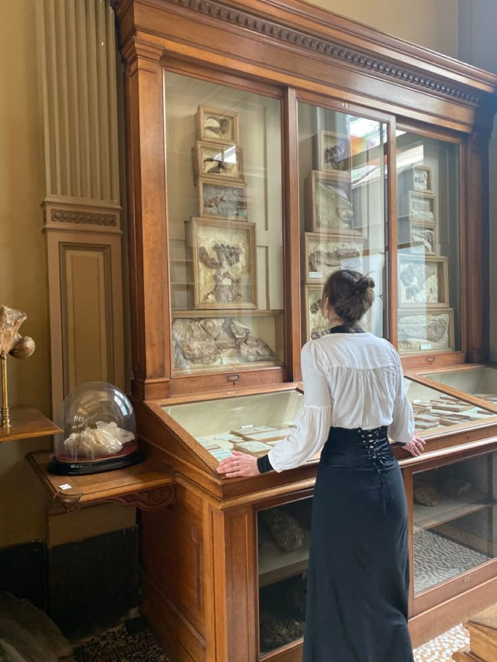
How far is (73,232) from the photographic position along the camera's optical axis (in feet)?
8.09

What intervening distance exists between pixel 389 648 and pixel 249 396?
1.25 meters

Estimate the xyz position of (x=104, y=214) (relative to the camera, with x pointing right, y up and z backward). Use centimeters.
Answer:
(-72, 59, -253)

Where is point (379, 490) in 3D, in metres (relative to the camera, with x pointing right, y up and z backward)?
(0.45, -0.55, -1.74)

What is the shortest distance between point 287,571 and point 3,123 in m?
2.42

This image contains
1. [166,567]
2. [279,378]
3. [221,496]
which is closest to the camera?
[221,496]

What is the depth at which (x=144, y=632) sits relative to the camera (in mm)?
2578

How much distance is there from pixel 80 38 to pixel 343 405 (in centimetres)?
217

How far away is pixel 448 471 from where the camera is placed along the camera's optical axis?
2639mm

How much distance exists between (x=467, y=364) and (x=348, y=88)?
2127mm

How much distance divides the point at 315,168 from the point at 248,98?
600 millimetres

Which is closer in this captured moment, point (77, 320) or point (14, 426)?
point (14, 426)

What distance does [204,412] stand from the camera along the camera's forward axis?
95.8 inches

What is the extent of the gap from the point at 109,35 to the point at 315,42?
1124 mm

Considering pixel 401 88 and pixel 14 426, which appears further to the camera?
pixel 401 88

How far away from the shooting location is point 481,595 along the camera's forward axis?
2.69 metres

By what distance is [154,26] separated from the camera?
7.76ft

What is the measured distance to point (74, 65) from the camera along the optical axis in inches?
96.6

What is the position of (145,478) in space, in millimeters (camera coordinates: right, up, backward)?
(-417, -599, -2047)

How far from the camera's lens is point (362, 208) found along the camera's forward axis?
133 inches

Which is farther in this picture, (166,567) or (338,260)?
(338,260)

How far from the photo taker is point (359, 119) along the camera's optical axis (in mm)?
3223

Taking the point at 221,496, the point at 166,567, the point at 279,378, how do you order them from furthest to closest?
1. the point at 279,378
2. the point at 166,567
3. the point at 221,496
